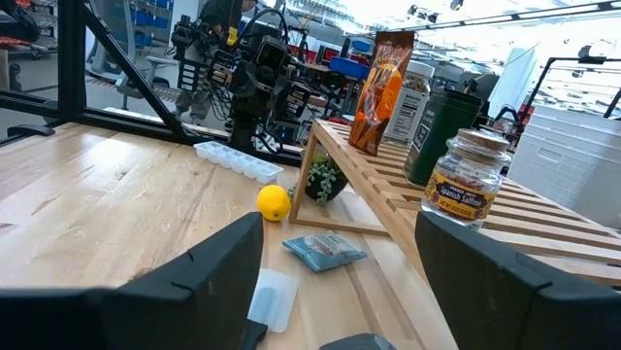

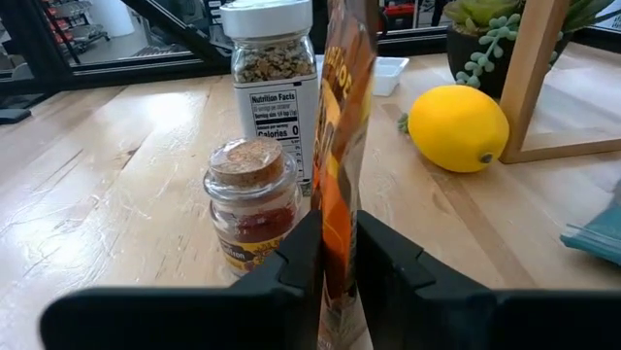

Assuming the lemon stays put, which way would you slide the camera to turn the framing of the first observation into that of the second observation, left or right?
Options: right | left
left

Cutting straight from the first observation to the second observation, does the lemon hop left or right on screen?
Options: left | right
right

